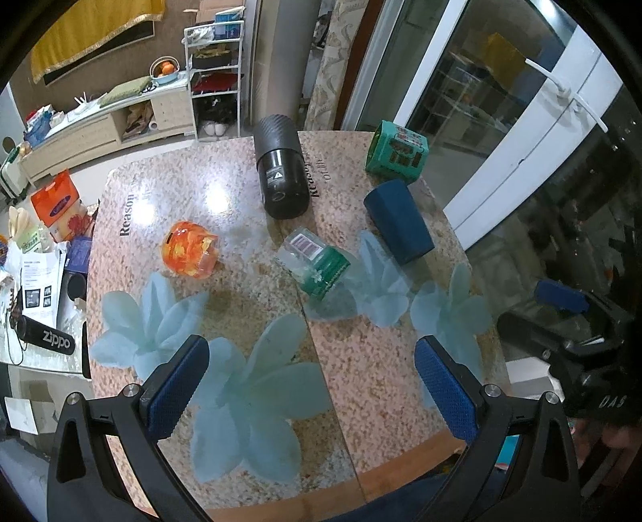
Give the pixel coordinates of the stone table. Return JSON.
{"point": [257, 386]}
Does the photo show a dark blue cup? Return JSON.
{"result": true}
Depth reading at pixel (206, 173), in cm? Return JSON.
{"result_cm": 38.4}
